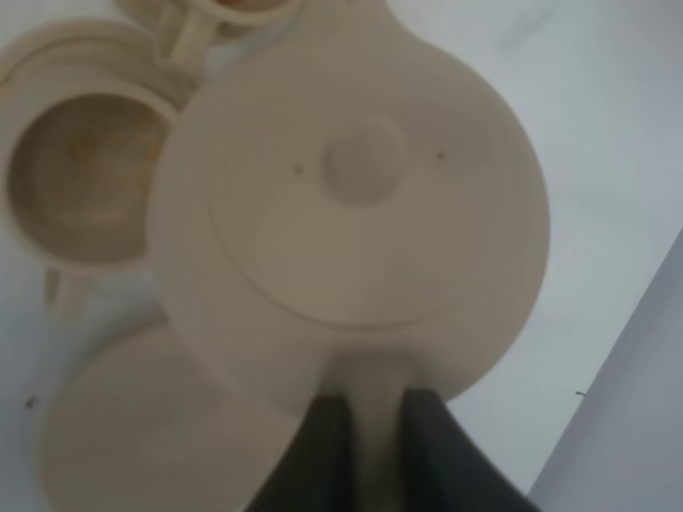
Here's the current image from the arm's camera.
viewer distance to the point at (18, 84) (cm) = 19
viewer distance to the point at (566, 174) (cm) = 34
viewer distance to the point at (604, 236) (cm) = 37
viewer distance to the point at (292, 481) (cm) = 9
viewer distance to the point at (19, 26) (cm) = 19
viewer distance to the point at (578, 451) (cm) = 44
